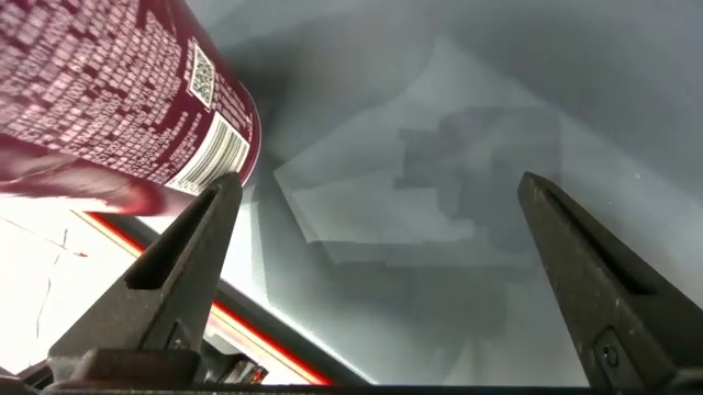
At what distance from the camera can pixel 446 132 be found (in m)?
0.15

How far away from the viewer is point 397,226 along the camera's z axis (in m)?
0.14

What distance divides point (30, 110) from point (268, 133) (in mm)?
89

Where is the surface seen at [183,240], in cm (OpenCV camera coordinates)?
(-4.2, 1.0, 9.0)

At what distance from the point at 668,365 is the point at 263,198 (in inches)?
4.89

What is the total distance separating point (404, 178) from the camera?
0.15 meters

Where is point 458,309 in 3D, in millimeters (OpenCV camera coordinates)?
(41, 43, 139)

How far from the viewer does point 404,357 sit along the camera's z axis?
0.14 m

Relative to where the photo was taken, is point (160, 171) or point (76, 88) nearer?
point (76, 88)

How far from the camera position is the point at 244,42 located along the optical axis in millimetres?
153

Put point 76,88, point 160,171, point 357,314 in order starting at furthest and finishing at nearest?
point 357,314 → point 160,171 → point 76,88

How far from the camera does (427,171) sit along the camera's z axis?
147mm

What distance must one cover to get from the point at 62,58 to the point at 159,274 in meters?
0.05

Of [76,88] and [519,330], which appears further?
[519,330]

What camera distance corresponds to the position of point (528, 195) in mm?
118

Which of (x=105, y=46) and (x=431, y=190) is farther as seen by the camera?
(x=431, y=190)

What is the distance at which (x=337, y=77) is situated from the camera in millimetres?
151

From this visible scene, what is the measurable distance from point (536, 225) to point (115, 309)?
0.372ft

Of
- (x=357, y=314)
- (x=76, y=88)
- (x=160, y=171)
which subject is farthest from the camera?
(x=357, y=314)

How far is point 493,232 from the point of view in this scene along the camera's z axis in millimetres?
144

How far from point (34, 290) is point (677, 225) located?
133.3 centimetres

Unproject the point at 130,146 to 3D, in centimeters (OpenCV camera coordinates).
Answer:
(-5.2, -1.3, 8.4)

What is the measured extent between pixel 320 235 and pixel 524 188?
0.247 feet
